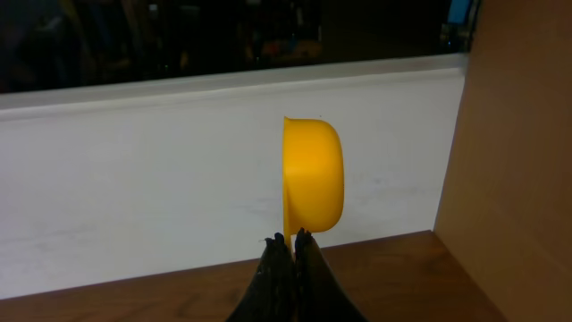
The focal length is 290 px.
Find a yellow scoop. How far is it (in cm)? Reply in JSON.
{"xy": [313, 159], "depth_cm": 10.3}
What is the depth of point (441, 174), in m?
0.596
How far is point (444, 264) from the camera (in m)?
0.594
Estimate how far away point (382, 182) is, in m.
0.580
